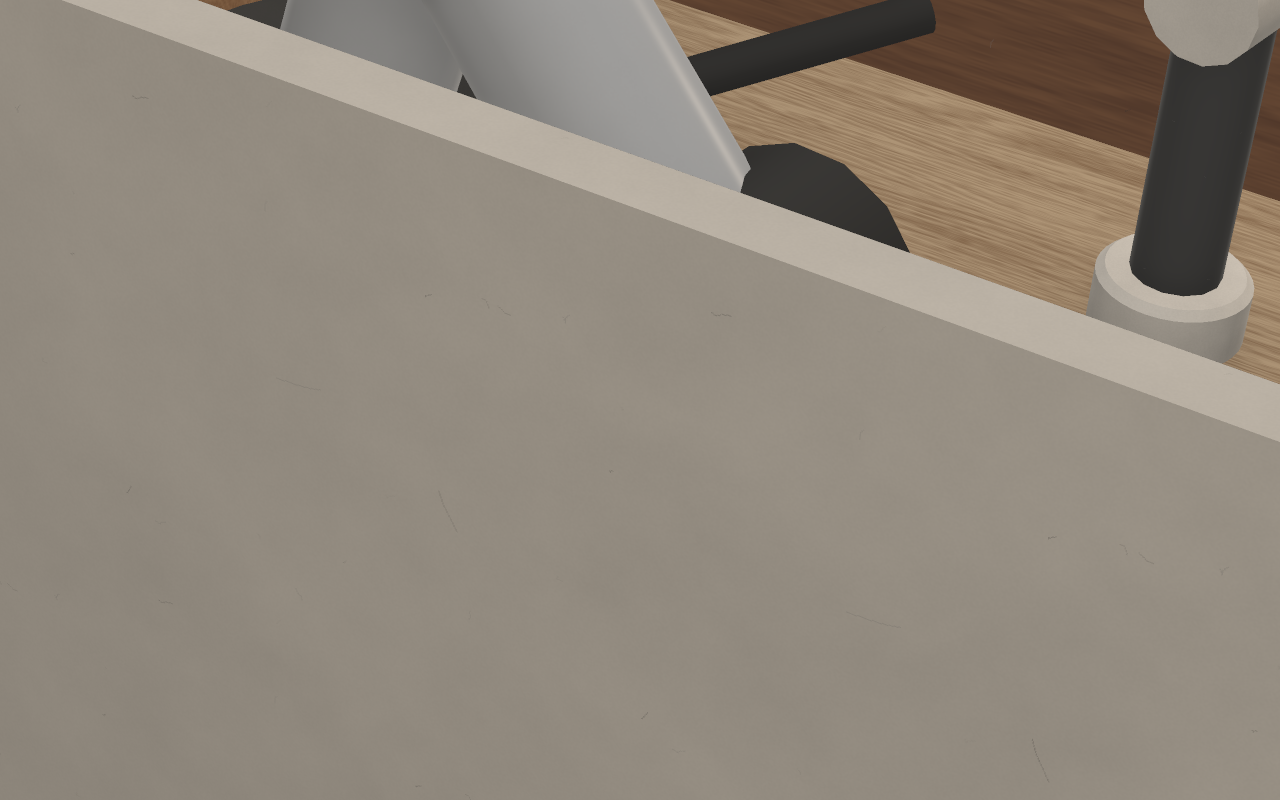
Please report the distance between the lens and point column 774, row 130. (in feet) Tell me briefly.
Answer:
Roughly 4.8 ft.
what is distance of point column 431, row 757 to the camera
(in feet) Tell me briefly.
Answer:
Roughly 2.6 ft from the viewpoint.
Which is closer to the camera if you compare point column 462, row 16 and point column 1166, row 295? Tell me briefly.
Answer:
Going with point column 462, row 16.
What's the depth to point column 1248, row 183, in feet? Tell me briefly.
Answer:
5.8 ft, roughly.
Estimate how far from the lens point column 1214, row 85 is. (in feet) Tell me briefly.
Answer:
I'd estimate 4.0 ft.
